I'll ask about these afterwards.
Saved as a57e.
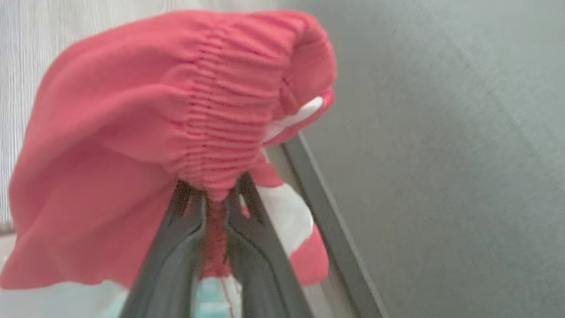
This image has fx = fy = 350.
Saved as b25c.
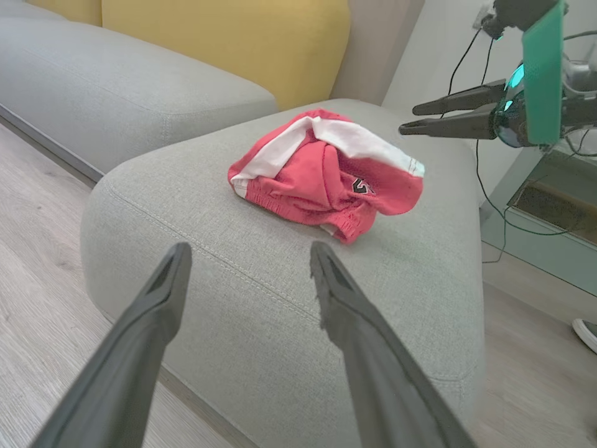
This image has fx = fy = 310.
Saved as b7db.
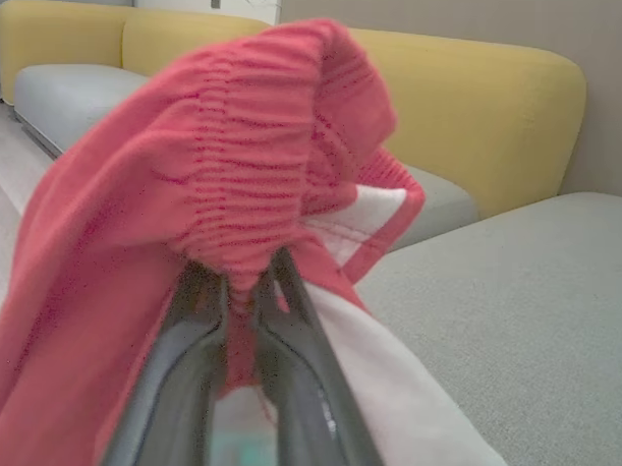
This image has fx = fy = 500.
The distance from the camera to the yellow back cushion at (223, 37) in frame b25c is 110 cm.
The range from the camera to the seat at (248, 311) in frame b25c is 33 cm.
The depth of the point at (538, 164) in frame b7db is 130 cm.
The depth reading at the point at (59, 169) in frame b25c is 90 cm.
